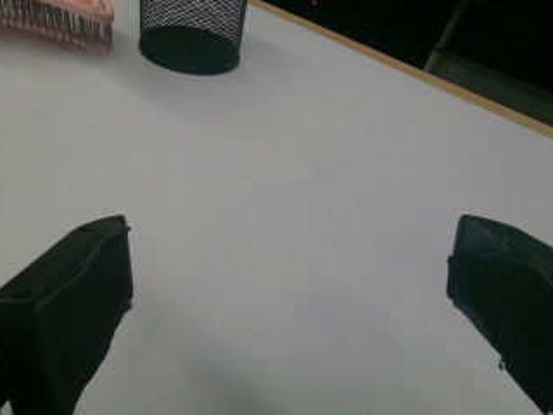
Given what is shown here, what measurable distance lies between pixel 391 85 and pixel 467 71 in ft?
4.583

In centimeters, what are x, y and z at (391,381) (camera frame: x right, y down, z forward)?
(4.4, 6.6, 14.5)

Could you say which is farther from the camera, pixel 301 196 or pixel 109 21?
pixel 109 21

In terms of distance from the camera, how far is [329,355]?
14.6 centimetres

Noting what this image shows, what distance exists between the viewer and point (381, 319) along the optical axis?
163 millimetres

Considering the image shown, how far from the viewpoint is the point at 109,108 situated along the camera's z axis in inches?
8.99

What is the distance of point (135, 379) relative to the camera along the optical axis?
0.400ft

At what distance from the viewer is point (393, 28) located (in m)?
1.555

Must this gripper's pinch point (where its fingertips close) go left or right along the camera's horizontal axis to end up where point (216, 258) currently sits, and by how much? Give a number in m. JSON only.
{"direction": "left", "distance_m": 0.030}

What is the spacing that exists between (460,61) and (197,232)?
1.656 metres

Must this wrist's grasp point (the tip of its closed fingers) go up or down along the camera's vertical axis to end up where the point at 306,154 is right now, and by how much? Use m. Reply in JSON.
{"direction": "up", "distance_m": 0.040}

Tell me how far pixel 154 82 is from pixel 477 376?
0.838 ft

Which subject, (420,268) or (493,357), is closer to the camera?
(493,357)

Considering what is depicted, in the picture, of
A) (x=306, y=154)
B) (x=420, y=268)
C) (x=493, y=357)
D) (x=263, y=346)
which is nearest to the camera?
(x=263, y=346)

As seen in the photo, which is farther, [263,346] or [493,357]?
[493,357]

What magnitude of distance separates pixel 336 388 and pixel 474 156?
0.742ft

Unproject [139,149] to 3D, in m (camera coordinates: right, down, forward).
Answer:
(-0.077, -0.032, 0.206)

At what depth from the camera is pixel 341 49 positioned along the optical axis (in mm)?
404

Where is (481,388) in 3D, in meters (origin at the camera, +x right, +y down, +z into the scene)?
(0.081, 0.072, 0.152)

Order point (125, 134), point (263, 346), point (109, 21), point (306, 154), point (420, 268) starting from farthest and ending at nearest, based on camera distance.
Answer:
point (109, 21)
point (306, 154)
point (125, 134)
point (420, 268)
point (263, 346)

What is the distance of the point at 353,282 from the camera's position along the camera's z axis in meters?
0.174

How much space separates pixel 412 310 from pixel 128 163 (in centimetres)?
15.8

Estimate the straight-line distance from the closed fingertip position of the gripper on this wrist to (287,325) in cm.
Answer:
5.5

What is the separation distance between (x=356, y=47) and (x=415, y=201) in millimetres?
311

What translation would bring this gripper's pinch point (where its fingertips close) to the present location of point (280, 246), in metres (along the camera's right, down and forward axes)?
(-0.001, 0.012, 0.067)

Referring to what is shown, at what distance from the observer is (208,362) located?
0.132 m

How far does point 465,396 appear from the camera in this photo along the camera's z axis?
0.147 m
